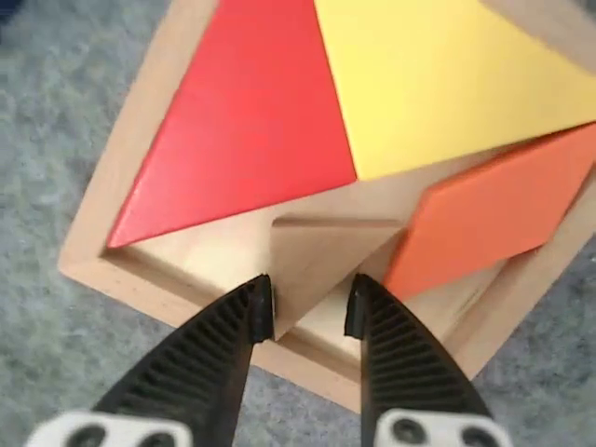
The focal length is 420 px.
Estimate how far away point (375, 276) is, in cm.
12.2
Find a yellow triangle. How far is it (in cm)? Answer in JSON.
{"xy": [438, 74], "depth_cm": 10.1}
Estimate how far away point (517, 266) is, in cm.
12.0
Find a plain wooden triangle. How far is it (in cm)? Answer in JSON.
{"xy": [316, 252], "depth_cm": 11.3}
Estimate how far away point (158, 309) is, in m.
0.118
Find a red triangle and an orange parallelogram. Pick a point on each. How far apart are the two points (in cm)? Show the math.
Red triangle: at (246, 120), depth: about 10.4 cm
Orange parallelogram: at (498, 209), depth: about 11.0 cm
Gap in the image plane: about 6.8 cm
Depth gap = 11.0 - 10.4 = 0.6 cm
Straight-line distance = sqrt(gap in the image plane^2 + depth gap^2) = sqrt(6.8^2 + 0.6^2) = 6.8 cm
